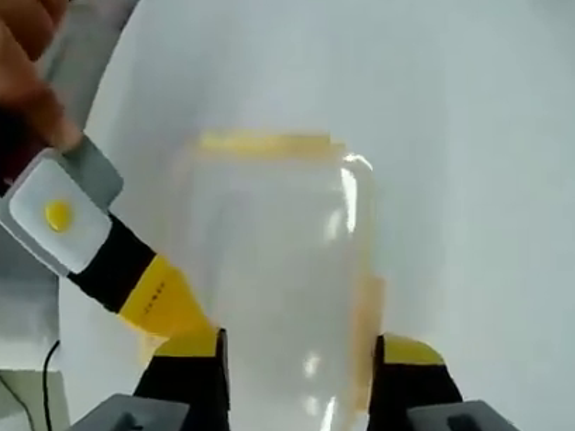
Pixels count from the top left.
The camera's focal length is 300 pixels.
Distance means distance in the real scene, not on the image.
distance the spot at (494, 395) to the spot at (488, 181)	163 mm
distance the spot at (125, 374) to the spot at (241, 146)	225 mm
distance the spot at (302, 52) to the spot at (328, 317)	204 mm
viewer distance to the spot at (494, 395)	152 mm
distance from camera to the spot at (241, 146)	217 mm
farther target (the spot at (488, 181), the spot at (302, 52))	the spot at (302, 52)
